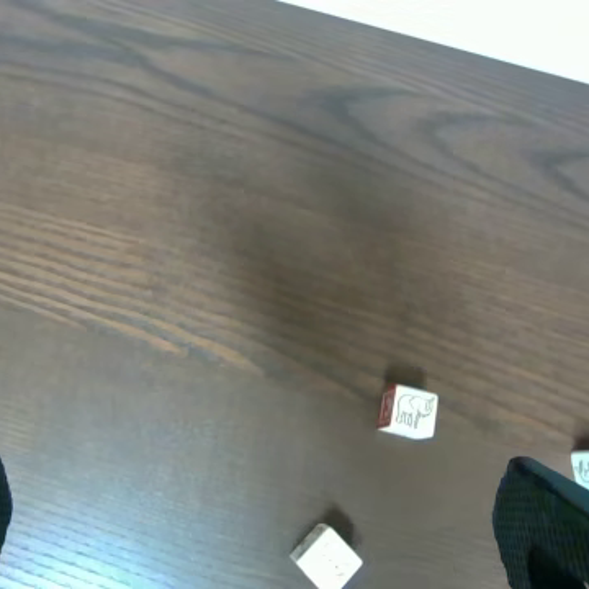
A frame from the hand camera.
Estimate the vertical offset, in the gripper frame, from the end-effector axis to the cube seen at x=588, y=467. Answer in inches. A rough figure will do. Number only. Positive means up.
-8
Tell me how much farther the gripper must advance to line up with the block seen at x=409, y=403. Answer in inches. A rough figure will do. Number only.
9
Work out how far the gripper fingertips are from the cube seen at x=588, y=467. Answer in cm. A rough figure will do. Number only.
38
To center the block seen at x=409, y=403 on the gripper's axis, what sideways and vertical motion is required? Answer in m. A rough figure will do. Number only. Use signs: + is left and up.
[-0.11, -0.15]
